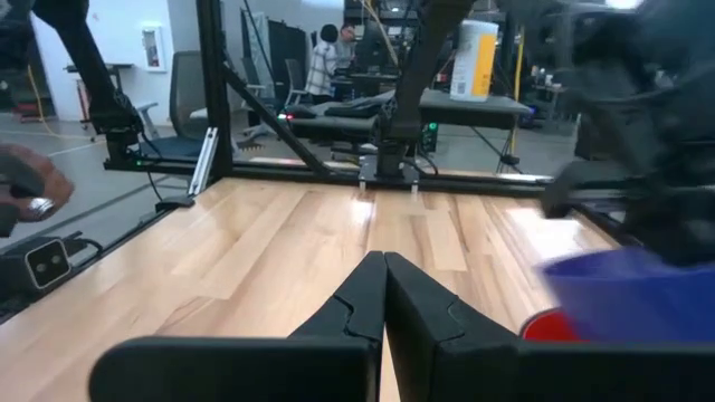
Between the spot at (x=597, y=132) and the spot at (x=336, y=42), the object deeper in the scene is the spot at (x=336, y=42).
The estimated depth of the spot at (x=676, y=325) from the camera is 19 centimeters.
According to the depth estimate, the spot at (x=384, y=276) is 9 centimeters from the camera.
